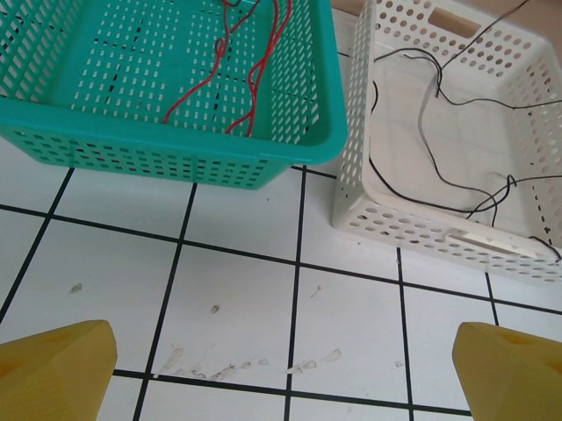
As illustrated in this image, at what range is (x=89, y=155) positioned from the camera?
0.251 meters

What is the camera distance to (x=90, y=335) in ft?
0.275

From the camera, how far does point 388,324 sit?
29.5 centimetres

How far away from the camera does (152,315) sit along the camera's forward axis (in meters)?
0.250

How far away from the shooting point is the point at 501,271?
33.8 centimetres

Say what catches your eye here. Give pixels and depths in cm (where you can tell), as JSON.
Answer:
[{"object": "green basket", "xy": [176, 132], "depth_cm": 20.1}, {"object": "black cable", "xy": [439, 175]}, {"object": "white basket", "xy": [386, 220], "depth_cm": 28.4}]

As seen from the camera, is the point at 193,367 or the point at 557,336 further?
the point at 557,336

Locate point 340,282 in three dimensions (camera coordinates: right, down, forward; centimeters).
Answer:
(5.3, 6.1, 30.1)

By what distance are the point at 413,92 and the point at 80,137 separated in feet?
1.319

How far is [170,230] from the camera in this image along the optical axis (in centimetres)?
28.3

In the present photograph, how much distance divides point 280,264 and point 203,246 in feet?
0.217

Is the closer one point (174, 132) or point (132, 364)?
point (174, 132)

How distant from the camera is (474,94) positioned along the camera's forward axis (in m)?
0.485

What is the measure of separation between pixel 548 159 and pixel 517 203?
0.199 feet

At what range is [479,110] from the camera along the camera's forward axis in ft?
1.543

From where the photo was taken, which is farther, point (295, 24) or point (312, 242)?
point (295, 24)

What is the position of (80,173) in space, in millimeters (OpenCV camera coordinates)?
(-164, -32, 285)

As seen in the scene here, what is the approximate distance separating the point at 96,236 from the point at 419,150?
0.345 meters
